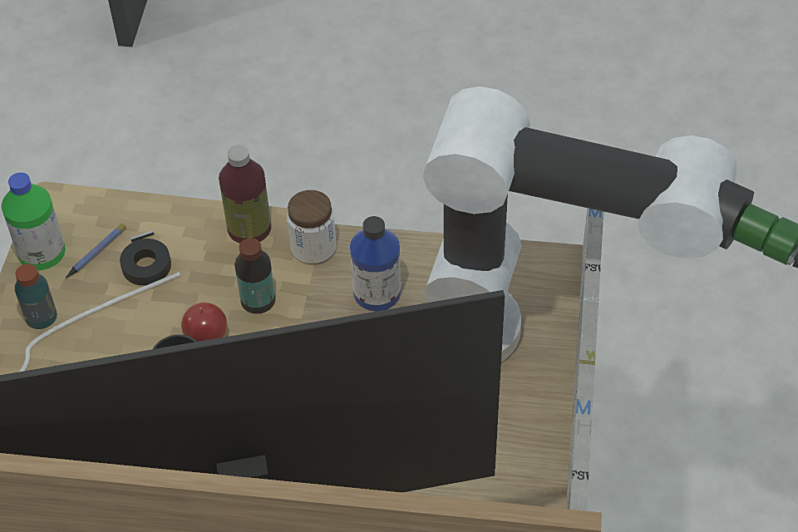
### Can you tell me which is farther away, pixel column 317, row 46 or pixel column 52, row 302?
Pixel column 317, row 46

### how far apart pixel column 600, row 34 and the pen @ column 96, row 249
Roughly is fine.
Approx. 1.8 m

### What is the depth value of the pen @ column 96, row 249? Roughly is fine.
Approx. 2.3 m

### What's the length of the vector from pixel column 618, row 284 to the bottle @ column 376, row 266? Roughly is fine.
Approx. 1.3 m

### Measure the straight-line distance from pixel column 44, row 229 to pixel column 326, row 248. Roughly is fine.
Approx. 0.4 m

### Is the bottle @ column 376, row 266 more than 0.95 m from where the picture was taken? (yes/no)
Yes

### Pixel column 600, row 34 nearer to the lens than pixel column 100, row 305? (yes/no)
No

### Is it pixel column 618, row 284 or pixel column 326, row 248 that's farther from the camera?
Pixel column 618, row 284

